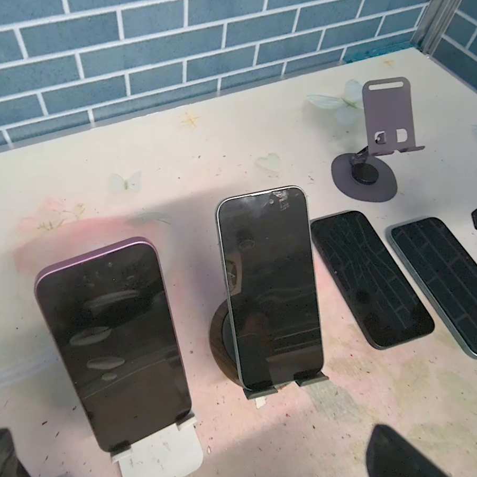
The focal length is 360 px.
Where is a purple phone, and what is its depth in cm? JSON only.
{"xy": [115, 346], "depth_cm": 22.1}
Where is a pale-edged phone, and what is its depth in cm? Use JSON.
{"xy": [271, 290], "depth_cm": 27.4}
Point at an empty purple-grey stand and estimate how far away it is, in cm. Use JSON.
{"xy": [383, 120], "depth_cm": 40.6}
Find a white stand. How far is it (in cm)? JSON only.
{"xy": [166, 461], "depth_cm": 28.6}
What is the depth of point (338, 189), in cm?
45.8
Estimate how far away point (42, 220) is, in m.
0.42
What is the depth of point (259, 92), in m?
0.55
